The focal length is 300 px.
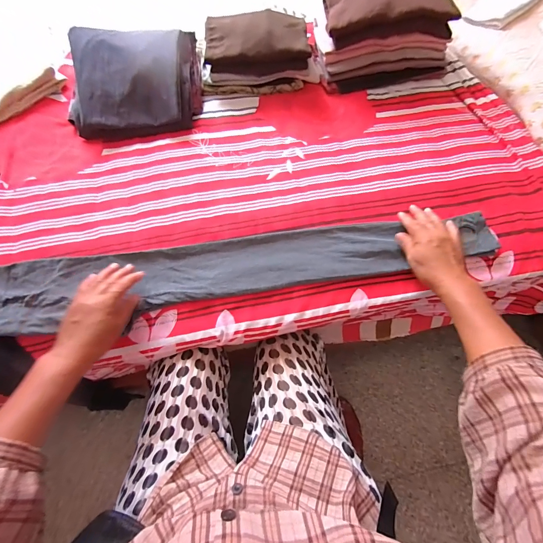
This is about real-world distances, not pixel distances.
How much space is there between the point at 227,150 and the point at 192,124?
115 mm

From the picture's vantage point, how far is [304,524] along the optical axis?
0.838 ft

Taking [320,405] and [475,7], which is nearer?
[320,405]

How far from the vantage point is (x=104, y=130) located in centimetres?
64.7

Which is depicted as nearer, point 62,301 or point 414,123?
point 62,301

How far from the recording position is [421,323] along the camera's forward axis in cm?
67.1

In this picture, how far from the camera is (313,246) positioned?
0.541 meters

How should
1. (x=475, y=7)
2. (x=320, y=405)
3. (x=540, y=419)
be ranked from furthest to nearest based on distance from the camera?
1. (x=475, y=7)
2. (x=320, y=405)
3. (x=540, y=419)

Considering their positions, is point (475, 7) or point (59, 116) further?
point (475, 7)

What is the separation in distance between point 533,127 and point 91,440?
4.303 ft

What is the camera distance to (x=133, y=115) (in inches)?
25.57

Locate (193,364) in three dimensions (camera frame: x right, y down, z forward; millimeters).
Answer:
(-130, 157, 507)

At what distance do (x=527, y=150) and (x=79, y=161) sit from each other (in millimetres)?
934

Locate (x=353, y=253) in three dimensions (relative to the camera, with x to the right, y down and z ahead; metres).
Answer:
(0.146, -0.032, 0.535)

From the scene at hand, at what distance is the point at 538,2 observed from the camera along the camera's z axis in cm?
72.4

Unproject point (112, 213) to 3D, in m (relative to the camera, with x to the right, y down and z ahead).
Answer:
(-0.309, -0.112, 0.583)

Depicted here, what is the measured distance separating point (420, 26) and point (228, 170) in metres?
0.536

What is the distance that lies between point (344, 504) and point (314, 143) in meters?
0.635

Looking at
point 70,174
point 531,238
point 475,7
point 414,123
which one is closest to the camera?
point 531,238

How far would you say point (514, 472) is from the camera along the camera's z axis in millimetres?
281

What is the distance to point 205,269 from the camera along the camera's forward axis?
529 millimetres

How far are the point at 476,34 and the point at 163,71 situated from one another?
764mm

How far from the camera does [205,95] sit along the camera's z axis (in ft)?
2.370
